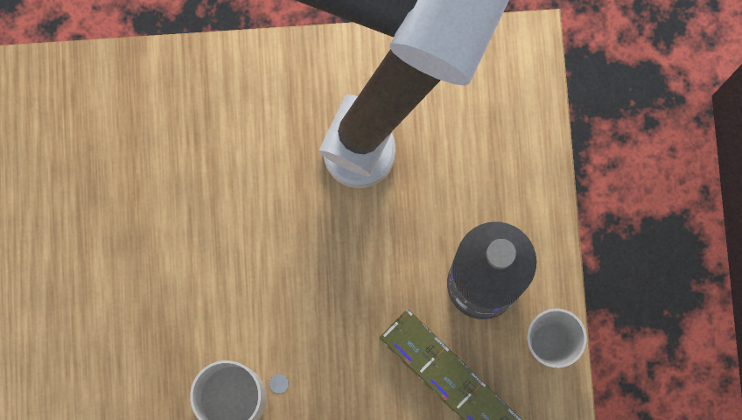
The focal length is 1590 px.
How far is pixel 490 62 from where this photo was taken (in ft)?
6.539

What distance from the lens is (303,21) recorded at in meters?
2.667

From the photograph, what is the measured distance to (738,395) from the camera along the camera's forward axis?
101.18 inches

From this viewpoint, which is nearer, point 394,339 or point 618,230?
point 394,339

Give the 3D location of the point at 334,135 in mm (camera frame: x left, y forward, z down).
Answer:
(42, 1839, -87)

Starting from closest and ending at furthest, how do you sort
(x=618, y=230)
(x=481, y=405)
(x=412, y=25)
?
(x=412, y=25) → (x=481, y=405) → (x=618, y=230)

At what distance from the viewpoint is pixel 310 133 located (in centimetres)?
198.1

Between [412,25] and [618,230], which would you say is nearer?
[412,25]

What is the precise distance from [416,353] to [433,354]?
0.79 inches

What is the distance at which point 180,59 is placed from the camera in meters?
1.996

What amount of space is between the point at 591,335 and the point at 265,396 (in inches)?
32.62

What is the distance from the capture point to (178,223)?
196.6cm

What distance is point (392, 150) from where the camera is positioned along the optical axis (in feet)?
6.372

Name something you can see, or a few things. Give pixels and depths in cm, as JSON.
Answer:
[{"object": "cup", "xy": [556, 338], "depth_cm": 193.7}]

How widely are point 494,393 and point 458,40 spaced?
782 millimetres

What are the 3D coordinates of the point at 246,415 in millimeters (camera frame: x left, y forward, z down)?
(151, 1926, 249)

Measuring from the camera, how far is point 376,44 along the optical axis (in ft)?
6.554

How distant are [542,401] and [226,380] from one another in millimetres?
385
